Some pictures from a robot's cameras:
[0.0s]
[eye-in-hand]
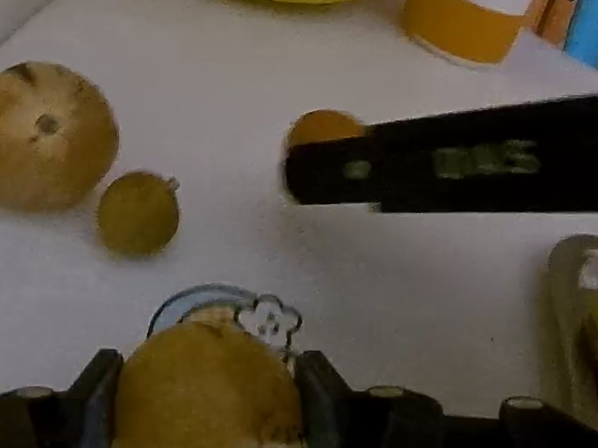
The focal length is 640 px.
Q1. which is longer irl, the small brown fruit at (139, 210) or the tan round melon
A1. tan round melon

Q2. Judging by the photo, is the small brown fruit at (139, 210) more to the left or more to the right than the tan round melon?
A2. right

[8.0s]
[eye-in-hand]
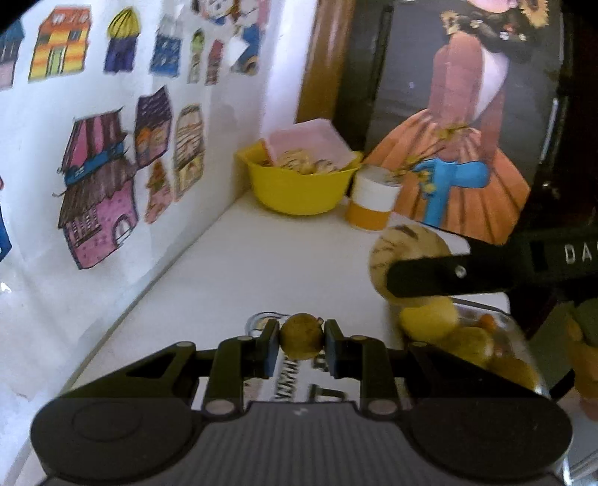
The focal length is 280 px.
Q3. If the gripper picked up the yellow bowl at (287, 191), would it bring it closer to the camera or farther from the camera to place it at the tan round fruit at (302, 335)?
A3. closer

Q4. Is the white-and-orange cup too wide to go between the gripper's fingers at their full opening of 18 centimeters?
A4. Nope.

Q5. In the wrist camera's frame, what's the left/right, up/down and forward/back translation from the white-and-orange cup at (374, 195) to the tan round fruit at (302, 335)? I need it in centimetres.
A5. 12 to the left / 15 down / 31 back

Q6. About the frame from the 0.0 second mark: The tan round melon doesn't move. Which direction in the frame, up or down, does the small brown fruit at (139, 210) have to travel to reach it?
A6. up

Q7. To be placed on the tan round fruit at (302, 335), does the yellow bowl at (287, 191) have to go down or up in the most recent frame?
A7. down

